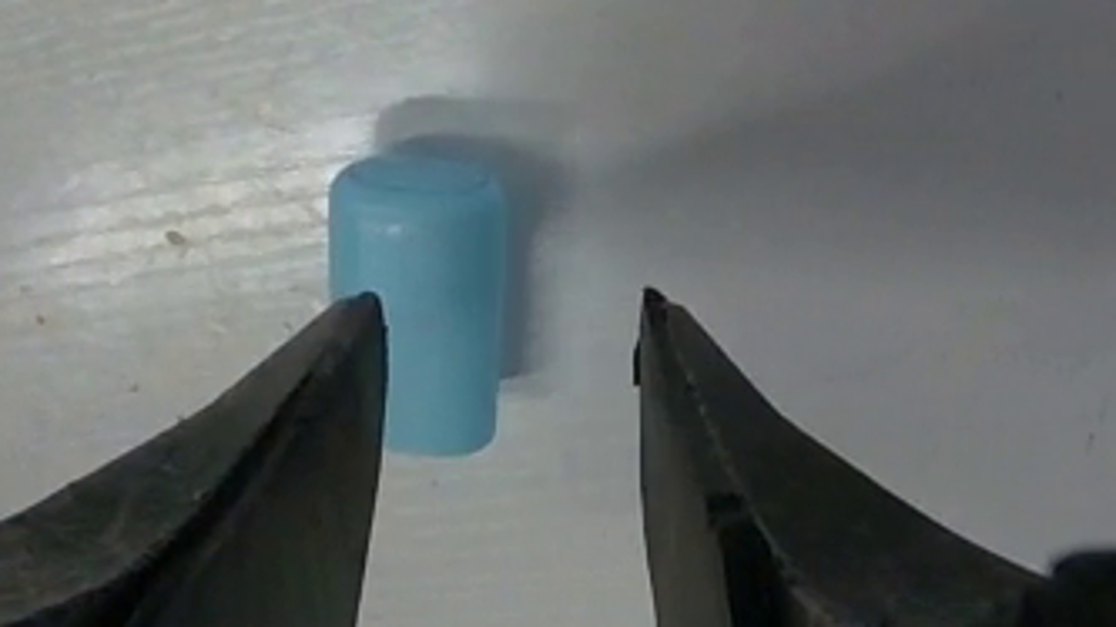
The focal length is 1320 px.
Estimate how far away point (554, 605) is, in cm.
21.0
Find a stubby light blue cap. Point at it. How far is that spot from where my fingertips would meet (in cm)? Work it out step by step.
Where the fingertips would meet: pixel (506, 335), depth ≈ 14.9 cm
Stubby light blue cap: pixel (417, 219), depth ≈ 17.2 cm
Forward = object depth - fingertip depth = 17.2 - 14.9 = 2.3 cm
Right of the fingertips ≈ -1.2 cm
Down from the fingertips ≈ -1.2 cm
Straight-line distance = sqrt(forward^2 + right^2 + down^2) = sqrt(2.3^2 + (-1.2)^2 + (-1.2)^2) = 2.9 cm
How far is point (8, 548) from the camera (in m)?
0.081
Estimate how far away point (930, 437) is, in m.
0.191
